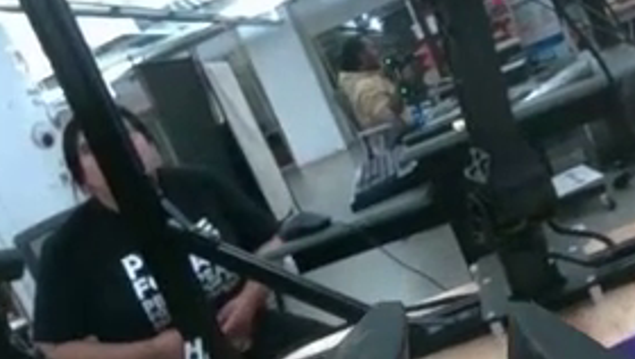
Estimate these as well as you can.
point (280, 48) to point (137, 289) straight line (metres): 3.1
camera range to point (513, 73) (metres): 1.5
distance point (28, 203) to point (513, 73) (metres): 3.0
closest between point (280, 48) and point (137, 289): point (137, 289)
